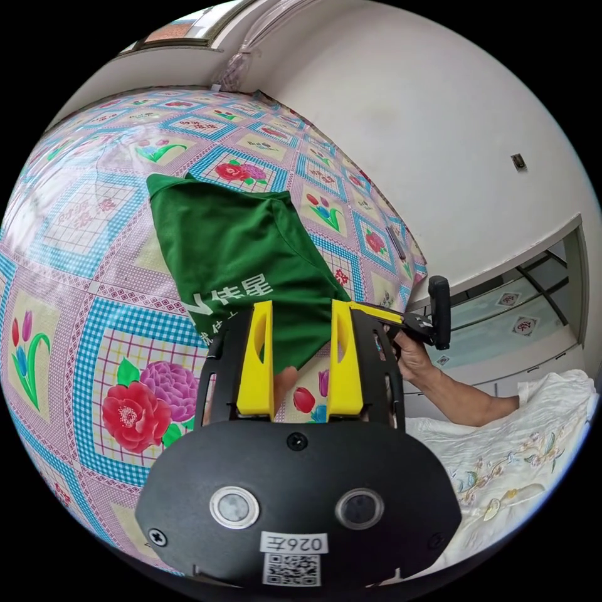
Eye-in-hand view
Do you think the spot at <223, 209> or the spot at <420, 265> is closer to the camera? the spot at <223, 209>
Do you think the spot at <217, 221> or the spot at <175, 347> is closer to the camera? the spot at <175, 347>
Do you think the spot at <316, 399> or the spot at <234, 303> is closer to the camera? the spot at <234, 303>
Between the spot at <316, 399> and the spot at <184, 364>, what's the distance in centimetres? 28.6 cm
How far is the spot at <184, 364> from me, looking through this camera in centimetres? 24.5 cm
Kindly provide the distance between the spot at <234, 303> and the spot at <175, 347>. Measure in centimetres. 13.0 cm
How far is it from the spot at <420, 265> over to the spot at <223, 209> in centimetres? 158.2 cm
